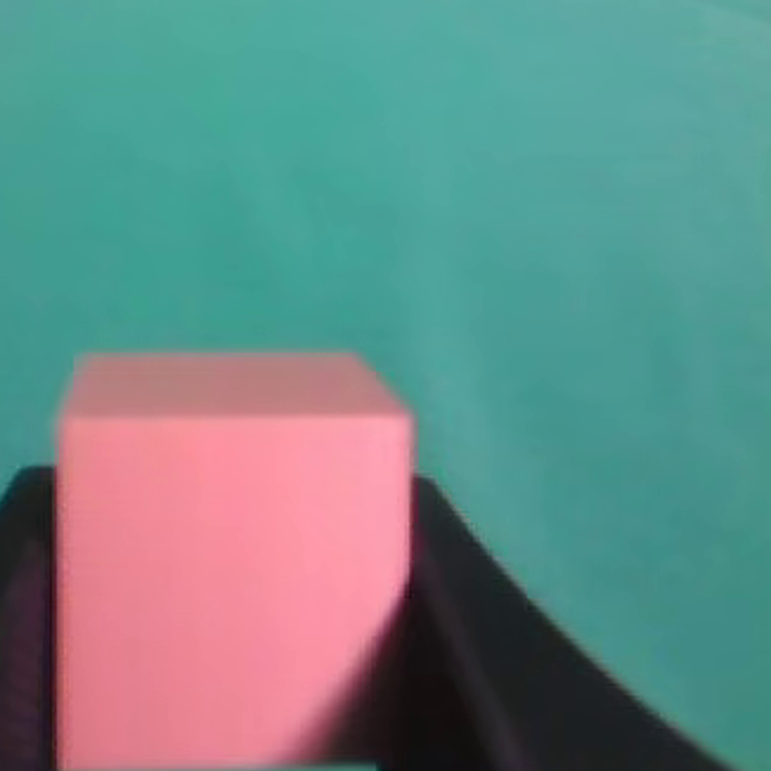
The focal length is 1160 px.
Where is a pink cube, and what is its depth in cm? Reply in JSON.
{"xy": [232, 488], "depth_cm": 9.5}
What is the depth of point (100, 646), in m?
0.095
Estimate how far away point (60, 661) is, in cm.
9.4
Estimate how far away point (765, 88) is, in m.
0.237
